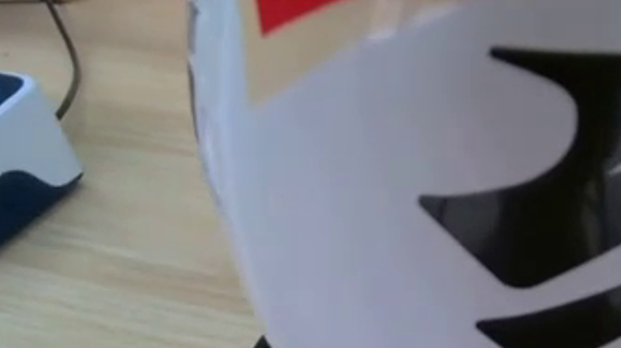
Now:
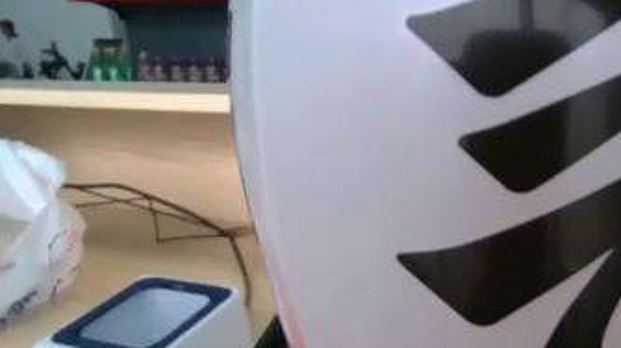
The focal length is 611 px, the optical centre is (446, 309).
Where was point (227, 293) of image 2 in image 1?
[18, 83]
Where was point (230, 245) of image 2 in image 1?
[51, 14]
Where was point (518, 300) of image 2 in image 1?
moved
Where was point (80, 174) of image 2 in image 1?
out of view
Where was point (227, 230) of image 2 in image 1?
out of view
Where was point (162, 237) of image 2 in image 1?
out of view
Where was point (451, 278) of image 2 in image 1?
moved
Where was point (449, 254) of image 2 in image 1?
moved
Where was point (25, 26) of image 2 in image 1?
out of view
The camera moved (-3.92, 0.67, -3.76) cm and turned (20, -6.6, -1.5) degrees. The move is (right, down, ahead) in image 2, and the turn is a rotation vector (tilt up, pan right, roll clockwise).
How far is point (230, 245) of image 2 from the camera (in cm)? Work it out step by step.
In image 1: (51, 14)
Lens distortion: small
Corrected for the turn = (51, 14) rotated by (-20, 6.6, 1.5) degrees = (179, 249)
Parallax in x = 179 - 230 = -51 px
Pixels from centre = 179 - 446 = -267 px
Depth = (focal length × move right - pixels from centre × move ahead) / parallax = (611 × (-3.92) - (-267) × (-3.76)) / (-51) = (-2395.12 - 1003.92) / (-51) = -3399.04 / (-51) = 66.6 cm
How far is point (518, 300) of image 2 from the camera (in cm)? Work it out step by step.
In image 1: it moved, so can't triangulate
Estimated depth ≈ 6.3 cm
